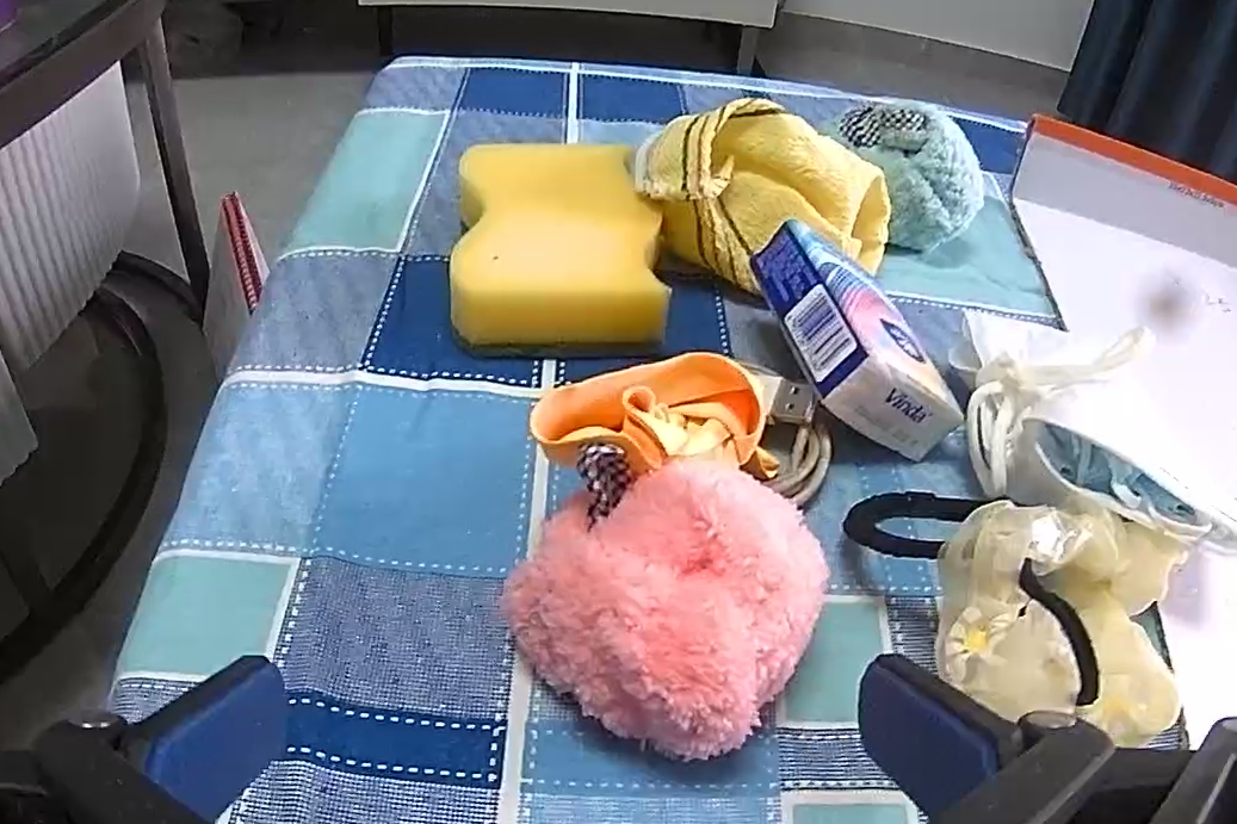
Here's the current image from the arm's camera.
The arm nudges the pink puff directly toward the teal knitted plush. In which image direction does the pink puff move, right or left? right
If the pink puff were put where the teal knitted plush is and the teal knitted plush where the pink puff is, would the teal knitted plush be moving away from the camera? no
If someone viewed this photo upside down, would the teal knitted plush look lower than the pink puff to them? yes
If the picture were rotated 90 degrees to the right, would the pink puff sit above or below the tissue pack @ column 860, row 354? above
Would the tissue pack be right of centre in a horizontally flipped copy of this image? no
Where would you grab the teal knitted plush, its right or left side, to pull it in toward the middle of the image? left
